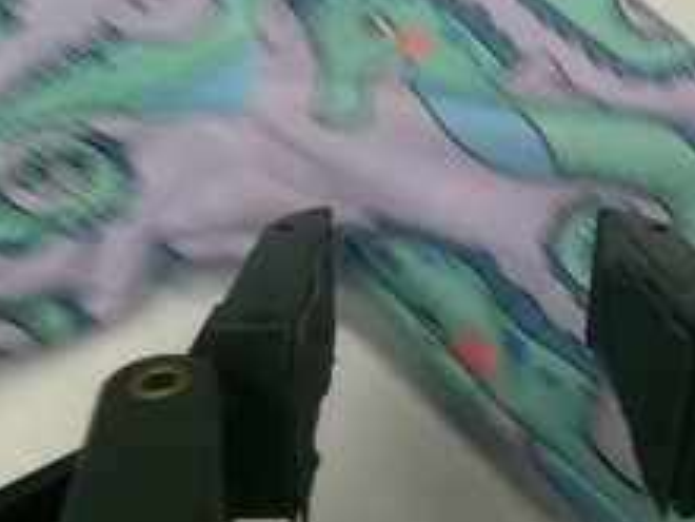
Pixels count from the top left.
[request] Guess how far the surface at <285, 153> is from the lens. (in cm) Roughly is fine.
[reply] It's 14 cm away.
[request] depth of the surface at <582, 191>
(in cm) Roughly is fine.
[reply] Maybe 14 cm.
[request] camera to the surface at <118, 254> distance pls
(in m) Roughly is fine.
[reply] Roughly 0.12 m.
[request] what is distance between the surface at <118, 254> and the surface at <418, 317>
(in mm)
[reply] roughly 53 mm
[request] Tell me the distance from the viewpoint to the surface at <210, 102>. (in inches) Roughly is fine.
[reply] 6 in.
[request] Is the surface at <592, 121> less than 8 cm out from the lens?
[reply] no
